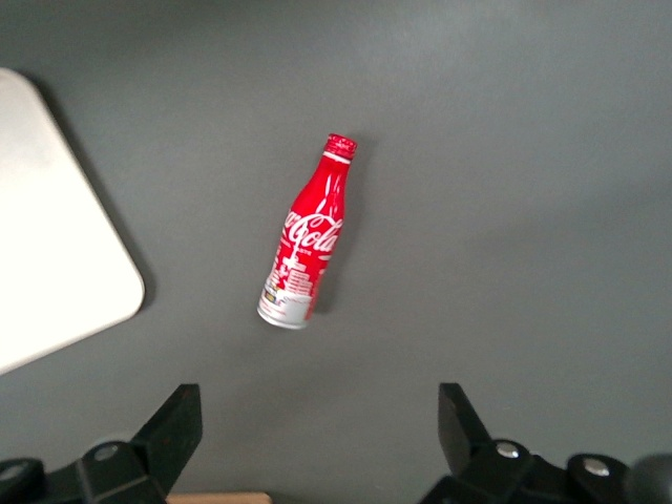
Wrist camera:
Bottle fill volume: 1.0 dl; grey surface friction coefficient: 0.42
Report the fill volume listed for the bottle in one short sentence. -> The listed fill volume of the bottle is 1.0 dl.
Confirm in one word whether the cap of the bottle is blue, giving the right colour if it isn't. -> Red
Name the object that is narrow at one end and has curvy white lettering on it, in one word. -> Bottle
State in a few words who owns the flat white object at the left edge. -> Can't tell from the photo.
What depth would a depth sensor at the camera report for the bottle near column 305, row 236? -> 364 millimetres
